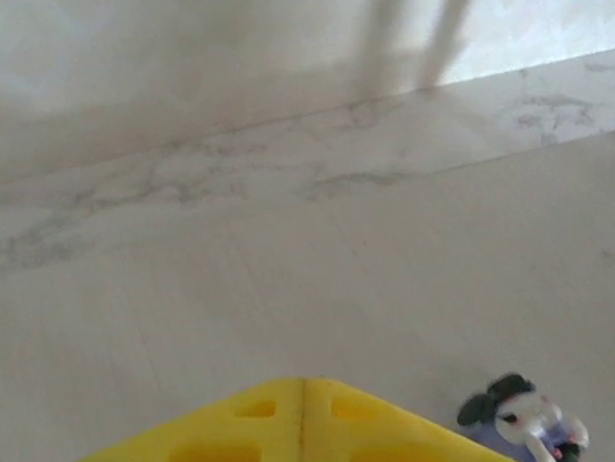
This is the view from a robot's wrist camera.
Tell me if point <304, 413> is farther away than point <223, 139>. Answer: no
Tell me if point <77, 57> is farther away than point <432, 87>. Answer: no
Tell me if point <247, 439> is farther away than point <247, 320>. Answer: no
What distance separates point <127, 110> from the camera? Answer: approx. 39.4cm
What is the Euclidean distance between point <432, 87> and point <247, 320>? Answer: approx. 34.7cm
